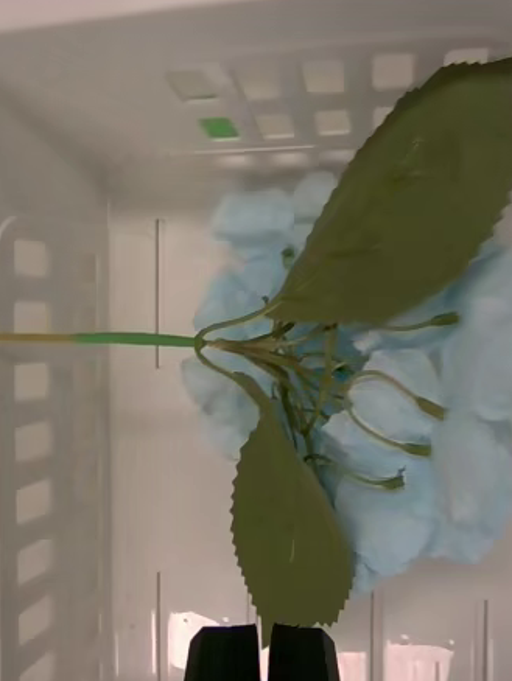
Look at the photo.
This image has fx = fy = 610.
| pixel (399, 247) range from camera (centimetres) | 21 |
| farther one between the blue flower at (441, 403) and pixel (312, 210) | pixel (312, 210) |
